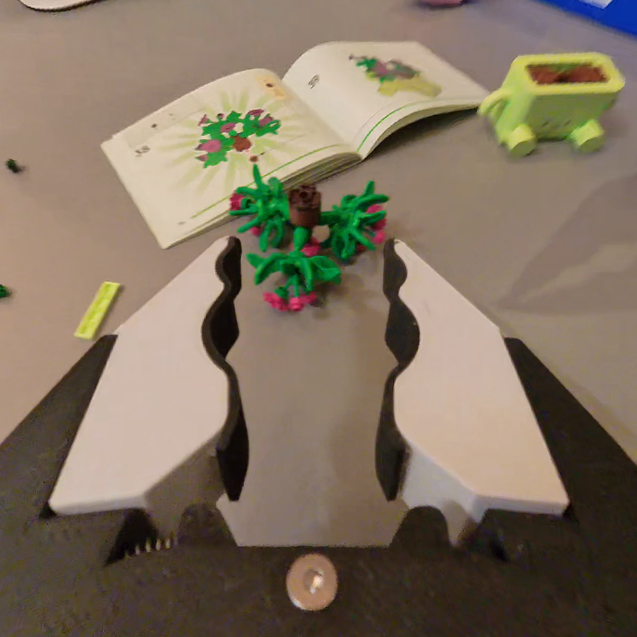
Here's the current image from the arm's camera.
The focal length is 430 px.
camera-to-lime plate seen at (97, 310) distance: 0.212 meters
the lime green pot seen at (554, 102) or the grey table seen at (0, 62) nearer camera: the lime green pot
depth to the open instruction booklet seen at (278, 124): 0.265 meters
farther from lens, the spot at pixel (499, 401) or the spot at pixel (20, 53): the spot at pixel (20, 53)
